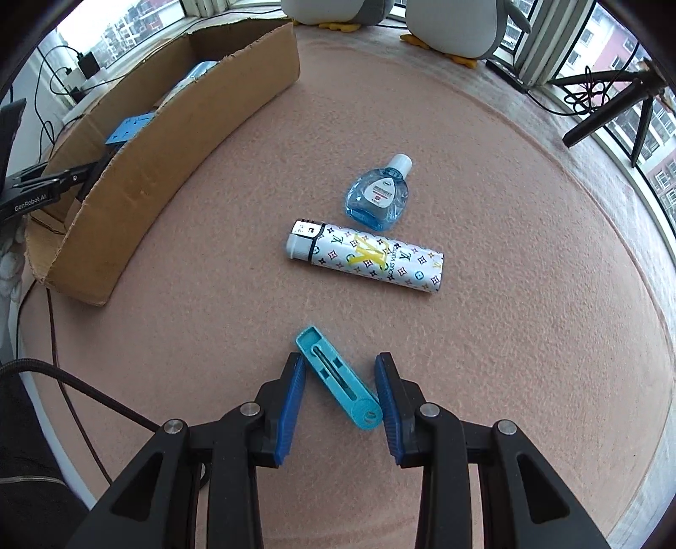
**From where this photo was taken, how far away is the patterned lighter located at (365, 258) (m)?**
Depth: 0.128 m.

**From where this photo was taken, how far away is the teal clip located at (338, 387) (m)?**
Depth: 0.108 m.

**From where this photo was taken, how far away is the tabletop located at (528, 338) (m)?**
Depth: 0.127 m.

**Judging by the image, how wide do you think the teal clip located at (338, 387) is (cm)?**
Approximately 1.4 cm.

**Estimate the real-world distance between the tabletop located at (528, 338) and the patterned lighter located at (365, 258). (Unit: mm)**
Just about 112 mm.

